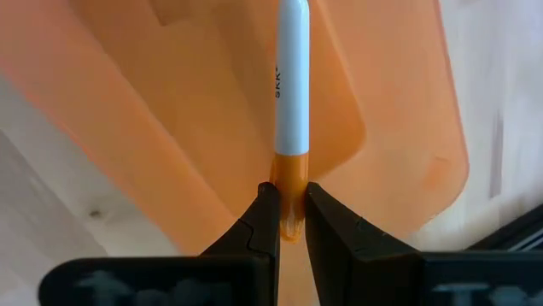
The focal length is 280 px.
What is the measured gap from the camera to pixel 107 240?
0.159 meters

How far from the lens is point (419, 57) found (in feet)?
0.604

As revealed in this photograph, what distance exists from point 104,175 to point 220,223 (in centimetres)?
7.3

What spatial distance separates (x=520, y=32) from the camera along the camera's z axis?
203 mm

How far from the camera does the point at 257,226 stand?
7.0 centimetres

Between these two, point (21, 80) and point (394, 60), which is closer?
point (21, 80)

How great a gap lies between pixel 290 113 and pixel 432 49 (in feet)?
0.481

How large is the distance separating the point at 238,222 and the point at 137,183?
0.106 m

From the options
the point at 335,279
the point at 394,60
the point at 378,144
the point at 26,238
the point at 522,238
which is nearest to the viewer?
the point at 335,279

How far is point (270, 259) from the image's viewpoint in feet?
0.177

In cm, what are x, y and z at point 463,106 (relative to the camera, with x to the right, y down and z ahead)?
(14.5, -3.5, 21.0)

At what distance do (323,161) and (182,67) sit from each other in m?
0.106

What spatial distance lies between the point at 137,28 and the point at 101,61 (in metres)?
0.023

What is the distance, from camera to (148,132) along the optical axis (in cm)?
14.8

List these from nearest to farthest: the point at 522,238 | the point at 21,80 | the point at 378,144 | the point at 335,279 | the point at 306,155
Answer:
the point at 335,279, the point at 306,155, the point at 21,80, the point at 378,144, the point at 522,238

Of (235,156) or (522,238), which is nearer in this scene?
(235,156)

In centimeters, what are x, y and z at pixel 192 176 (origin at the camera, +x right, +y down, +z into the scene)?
(-4.7, 1.4, 16.5)

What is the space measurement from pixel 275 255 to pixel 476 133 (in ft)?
0.775

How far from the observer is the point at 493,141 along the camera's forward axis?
9.21 inches

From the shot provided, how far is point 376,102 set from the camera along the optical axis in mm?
187

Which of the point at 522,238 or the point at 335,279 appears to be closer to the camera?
the point at 335,279

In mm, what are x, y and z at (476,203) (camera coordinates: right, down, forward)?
(188, 46, 255)

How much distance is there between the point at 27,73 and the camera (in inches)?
4.85
